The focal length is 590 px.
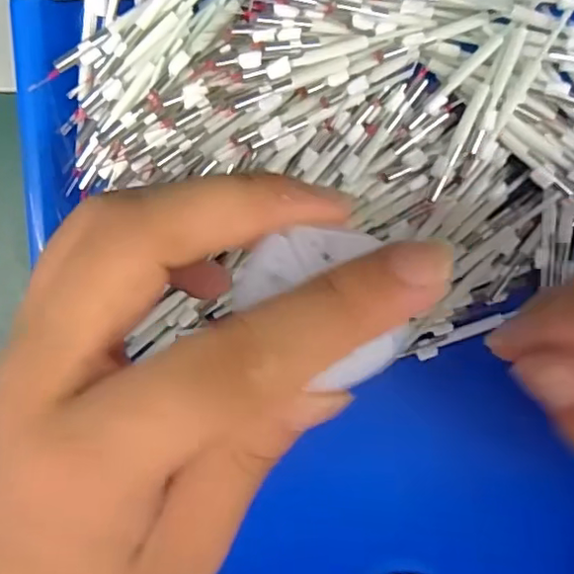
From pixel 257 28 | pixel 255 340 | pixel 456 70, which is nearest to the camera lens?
pixel 255 340

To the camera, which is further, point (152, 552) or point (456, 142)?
point (456, 142)

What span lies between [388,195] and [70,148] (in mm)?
123

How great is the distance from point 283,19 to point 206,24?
27 mm

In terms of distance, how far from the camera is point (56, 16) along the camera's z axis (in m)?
0.198

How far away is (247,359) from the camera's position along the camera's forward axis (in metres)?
0.115

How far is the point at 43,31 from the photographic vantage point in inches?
7.72

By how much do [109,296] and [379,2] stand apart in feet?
0.505

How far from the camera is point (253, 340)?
116 mm

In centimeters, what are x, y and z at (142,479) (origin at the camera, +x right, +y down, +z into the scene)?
(-3.2, 4.2, 12.6)

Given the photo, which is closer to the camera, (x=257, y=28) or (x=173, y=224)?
(x=173, y=224)

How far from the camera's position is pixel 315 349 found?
0.387 feet

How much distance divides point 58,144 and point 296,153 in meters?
0.089

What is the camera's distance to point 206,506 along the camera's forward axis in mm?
144

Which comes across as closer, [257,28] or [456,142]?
[257,28]

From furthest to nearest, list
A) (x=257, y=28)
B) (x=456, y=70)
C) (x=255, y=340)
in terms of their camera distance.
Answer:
(x=456, y=70), (x=257, y=28), (x=255, y=340)

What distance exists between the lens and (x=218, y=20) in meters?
0.204

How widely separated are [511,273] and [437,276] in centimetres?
13.7

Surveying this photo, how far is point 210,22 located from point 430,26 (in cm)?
8.4

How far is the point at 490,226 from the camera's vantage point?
0.806 feet

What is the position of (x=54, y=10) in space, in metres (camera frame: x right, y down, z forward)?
(-0.084, -0.100, 0.197)

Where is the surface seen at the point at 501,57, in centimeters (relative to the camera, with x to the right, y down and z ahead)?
(7.8, -8.6, 23.3)

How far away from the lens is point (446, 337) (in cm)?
26.1
